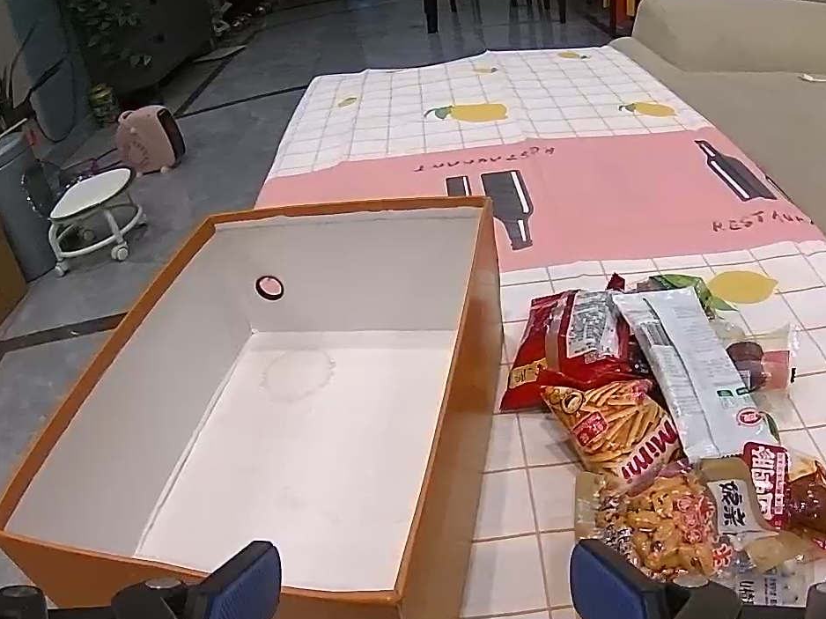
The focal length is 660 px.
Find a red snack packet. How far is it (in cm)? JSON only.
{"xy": [575, 342], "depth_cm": 41.6}
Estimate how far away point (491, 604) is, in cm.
33.6
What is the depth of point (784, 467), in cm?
33.2
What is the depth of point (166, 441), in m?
0.416
